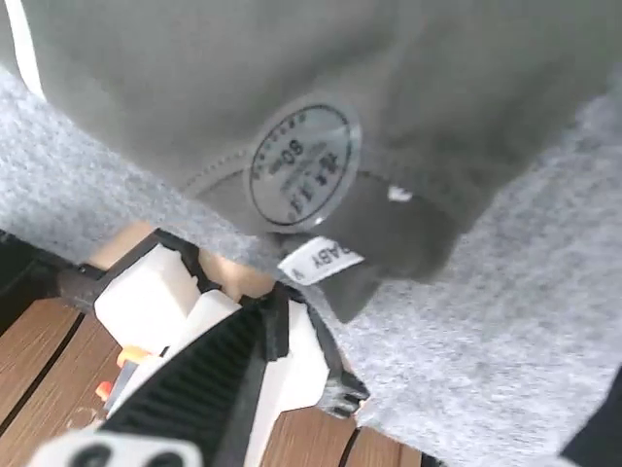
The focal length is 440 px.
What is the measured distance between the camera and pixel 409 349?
18.0 cm

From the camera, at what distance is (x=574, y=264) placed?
0.131 metres

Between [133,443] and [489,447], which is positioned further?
[489,447]

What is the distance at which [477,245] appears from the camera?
0.447 ft

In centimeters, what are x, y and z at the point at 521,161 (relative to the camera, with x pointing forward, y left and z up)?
(11.3, -5.1, 1.9)

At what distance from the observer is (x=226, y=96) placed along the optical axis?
0.381ft

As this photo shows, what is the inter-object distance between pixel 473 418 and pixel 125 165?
0.599 feet

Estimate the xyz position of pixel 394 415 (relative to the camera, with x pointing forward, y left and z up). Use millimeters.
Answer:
(221, -37, -91)

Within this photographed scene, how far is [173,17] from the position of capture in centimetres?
10.9

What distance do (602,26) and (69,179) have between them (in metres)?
0.175

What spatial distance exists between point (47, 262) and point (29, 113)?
0.089 metres

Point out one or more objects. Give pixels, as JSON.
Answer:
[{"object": "collar", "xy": [389, 244]}]

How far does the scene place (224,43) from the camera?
0.359 ft

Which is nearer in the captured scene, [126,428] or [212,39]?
[126,428]

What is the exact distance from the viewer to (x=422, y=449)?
0.237m

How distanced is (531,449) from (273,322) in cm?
16.1

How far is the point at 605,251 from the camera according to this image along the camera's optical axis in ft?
0.410

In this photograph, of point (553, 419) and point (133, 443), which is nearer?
point (133, 443)
